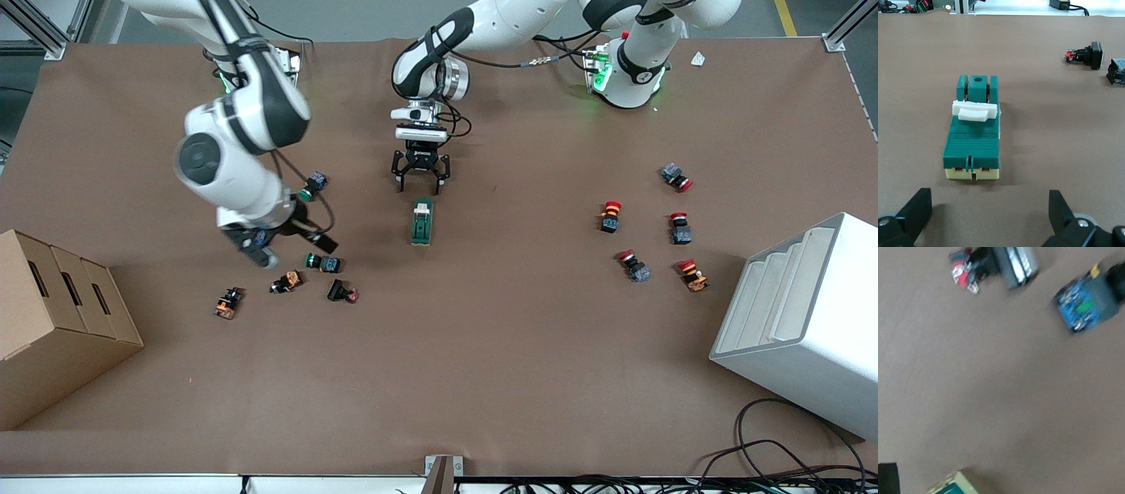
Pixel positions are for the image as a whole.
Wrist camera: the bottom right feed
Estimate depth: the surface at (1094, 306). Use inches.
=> Depth: 11.2 inches.
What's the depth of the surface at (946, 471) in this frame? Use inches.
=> Around 15.9 inches.
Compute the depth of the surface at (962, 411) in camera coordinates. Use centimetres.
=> Its depth is about 37.5 centimetres.
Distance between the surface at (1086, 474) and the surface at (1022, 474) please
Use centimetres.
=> They're about 6.0 centimetres apart.
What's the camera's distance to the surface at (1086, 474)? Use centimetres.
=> Depth: 37.4 centimetres.
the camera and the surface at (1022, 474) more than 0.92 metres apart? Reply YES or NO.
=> NO
